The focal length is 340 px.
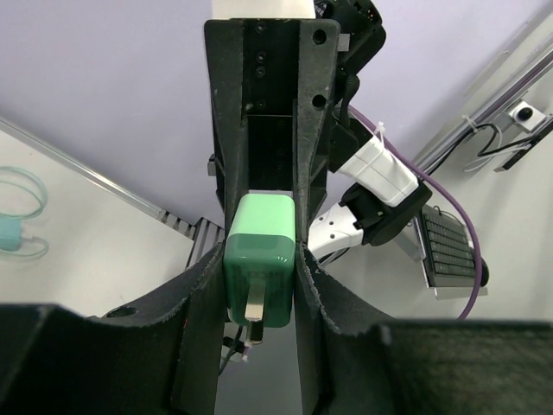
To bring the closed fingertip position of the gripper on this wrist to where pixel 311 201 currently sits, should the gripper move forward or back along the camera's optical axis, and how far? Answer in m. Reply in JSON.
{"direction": "forward", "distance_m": 0.041}

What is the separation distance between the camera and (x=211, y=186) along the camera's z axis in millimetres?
779

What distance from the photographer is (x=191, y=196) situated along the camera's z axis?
0.792m

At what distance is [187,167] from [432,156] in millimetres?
527

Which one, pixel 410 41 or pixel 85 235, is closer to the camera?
pixel 85 235

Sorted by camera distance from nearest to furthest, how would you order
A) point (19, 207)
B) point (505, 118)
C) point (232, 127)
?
1. point (232, 127)
2. point (19, 207)
3. point (505, 118)

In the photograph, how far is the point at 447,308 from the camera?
1.168 metres

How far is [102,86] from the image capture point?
64.9 cm

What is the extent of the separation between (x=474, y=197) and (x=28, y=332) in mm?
1013

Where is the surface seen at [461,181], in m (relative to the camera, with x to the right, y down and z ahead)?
(0.475, -0.073, 0.855)

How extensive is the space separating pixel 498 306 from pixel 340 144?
1.140 metres

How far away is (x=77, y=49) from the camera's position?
2.009ft

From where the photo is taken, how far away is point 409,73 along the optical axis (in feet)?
2.187

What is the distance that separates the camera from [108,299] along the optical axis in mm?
516

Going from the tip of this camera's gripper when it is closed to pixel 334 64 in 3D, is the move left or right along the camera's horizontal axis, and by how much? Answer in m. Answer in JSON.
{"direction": "right", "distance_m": 0.037}

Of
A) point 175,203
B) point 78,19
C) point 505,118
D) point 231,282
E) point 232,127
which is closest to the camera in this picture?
point 231,282

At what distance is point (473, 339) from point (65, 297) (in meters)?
0.554

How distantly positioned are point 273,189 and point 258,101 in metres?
0.057

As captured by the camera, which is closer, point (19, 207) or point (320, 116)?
point (320, 116)

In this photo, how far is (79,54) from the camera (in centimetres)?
61.6

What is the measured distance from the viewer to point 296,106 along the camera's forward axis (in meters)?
0.182

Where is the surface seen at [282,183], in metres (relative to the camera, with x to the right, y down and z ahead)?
(0.005, -0.017, 0.222)

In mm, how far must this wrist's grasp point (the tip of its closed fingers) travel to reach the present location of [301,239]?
18

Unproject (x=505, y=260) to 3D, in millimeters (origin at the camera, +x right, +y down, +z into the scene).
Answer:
(690, 153, 1005)

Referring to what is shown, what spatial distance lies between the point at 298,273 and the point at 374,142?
29.4 cm

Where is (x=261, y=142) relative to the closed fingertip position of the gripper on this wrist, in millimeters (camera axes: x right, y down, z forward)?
(-3, -59, 58)

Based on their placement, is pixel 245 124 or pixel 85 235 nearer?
pixel 245 124
